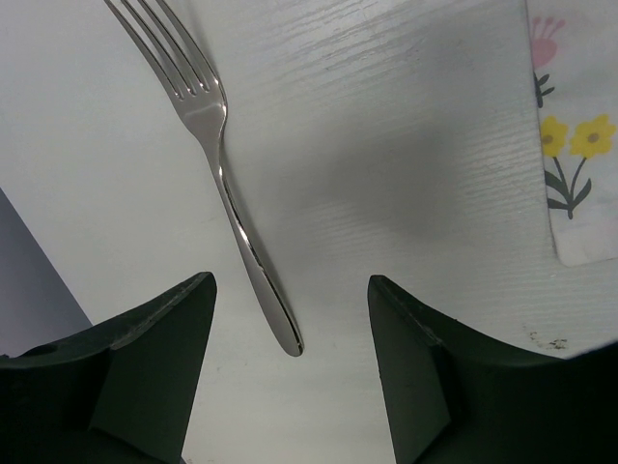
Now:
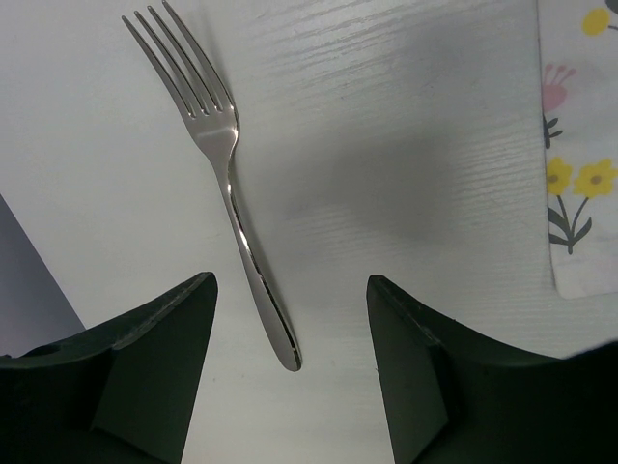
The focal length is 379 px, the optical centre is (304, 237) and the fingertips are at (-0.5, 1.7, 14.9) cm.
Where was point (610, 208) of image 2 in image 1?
[610, 167]
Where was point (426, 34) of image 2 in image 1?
out of view
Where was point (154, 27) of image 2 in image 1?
[137, 8]
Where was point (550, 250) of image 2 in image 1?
[550, 216]
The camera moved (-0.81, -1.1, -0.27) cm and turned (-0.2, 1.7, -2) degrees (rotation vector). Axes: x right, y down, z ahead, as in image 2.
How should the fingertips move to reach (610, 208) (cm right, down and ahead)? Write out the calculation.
Match in image 1: (610, 167)
Lens distortion: small
With the camera's turn undone = (610, 167) rotated by (0.2, -1.7, 2) degrees = (594, 178)
Shift in y = 178 - 208 = -30 px
Pixels from centre = 178 - 237 = -59 px
Depth = (focal length · move down - pixels from centre · move ahead) / shift = (379 · (-1.1) - (-59) · (-0.27)) / (-30) = (-416.9 - 15.93) / (-30) = -432.83 / (-30) = 14.4 cm
Right of the camera ≈ 11.8 cm
Down from the camera ≈ -1.1 cm
From the fingertips = (right, down, depth) - fingertips = (11.8, -1.1, 14.4) - (-0.5, 1.7, 14.9) = (12.3, -2.8, -0.5) cm
Would the fingertips close on that exact spot? no
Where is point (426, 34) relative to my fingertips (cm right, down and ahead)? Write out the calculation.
Match in image 1: out of view, so can't triangulate
Depth ≈ 13.1 cm
Right of the camera = (x - centre x) · depth / focal length = (426 - 304) · 13.1 / 379 = 4.2 cm
Down from the camera = (y - centre y) · depth / focal length = (34 - 237) · 13.1 / 379 = -7.0 cm
From the fingertips = (right, down, depth) - fingertips = (4.2, -7.0, 13.1) - (-0.5, 1.7, 14.9) = (4.7, -8.7, -1.8) cm
Would the fingertips close on that exact spot? no
